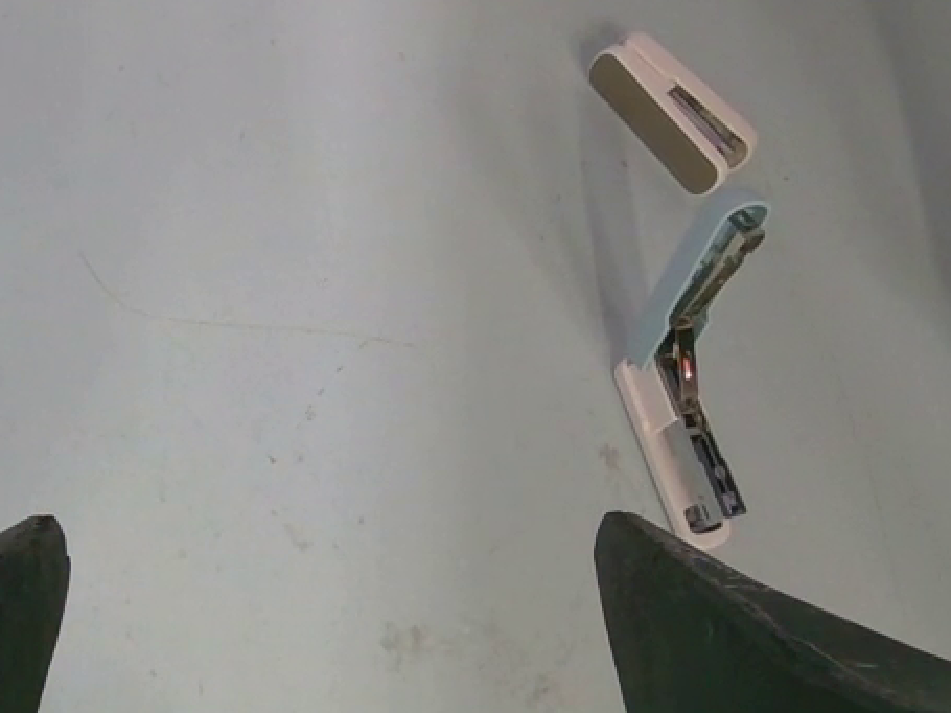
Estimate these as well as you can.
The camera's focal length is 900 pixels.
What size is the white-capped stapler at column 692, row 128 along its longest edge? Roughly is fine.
I make the white-capped stapler at column 692, row 128 about 0.10 m.

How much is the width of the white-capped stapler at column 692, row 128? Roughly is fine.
Just about 0.05 m.

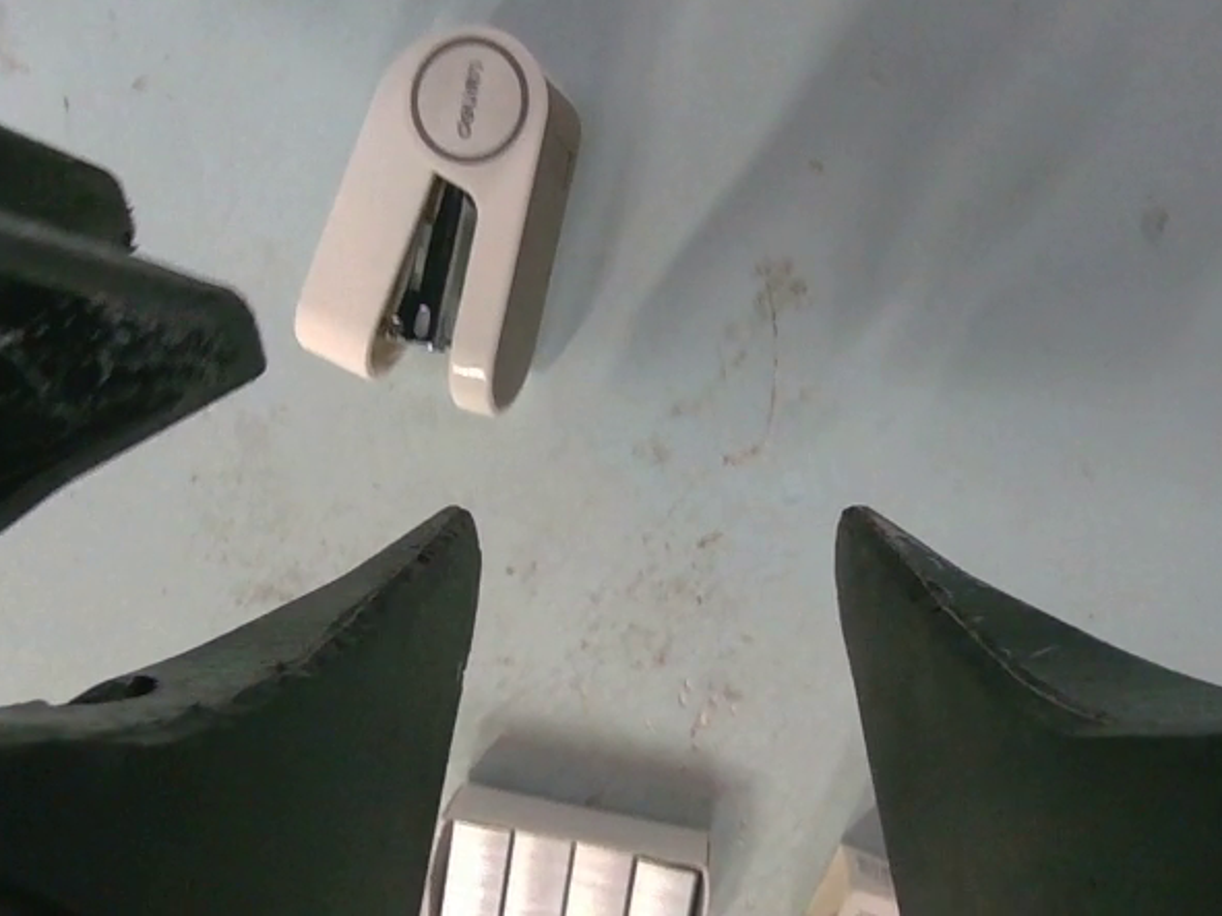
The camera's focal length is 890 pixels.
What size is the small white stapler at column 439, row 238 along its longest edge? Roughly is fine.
I make the small white stapler at column 439, row 238 about 0.06 m.

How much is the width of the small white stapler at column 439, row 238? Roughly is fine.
Just about 0.04 m.

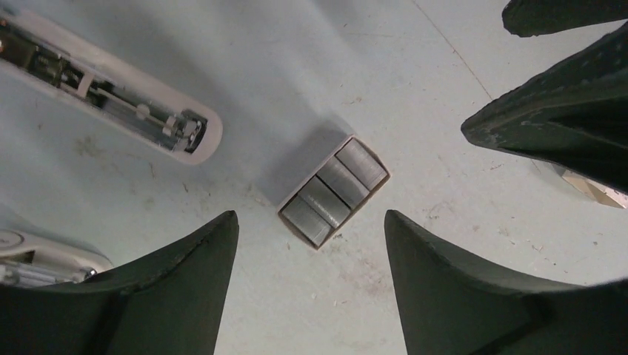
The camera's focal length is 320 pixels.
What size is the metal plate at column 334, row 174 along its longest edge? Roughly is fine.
I make the metal plate at column 334, row 174 about 0.03 m.

